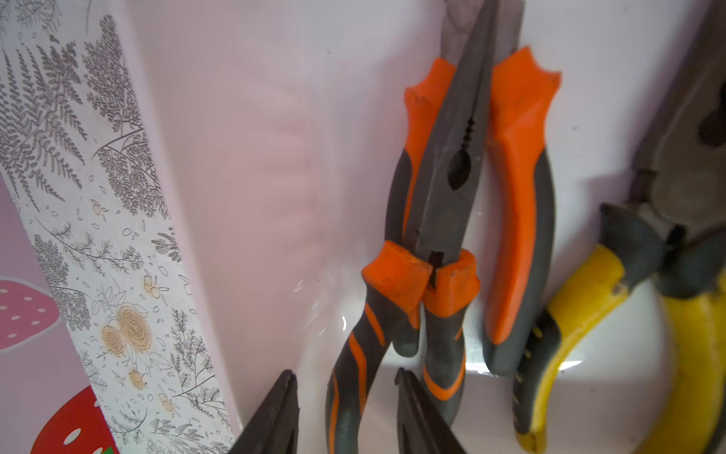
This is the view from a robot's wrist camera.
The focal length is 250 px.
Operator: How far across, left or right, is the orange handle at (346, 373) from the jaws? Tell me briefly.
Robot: Looks like 0.3 cm left.
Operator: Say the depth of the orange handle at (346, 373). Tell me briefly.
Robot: It's 8.7 cm away.
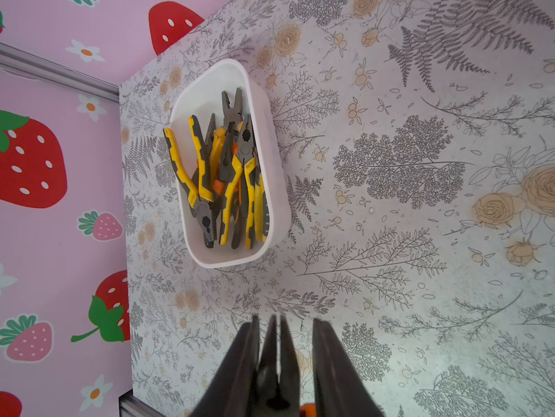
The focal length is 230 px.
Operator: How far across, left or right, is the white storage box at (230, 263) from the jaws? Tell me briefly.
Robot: Looks like 7.1 cm left.
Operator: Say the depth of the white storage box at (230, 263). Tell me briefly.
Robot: It's 30.3 cm away.
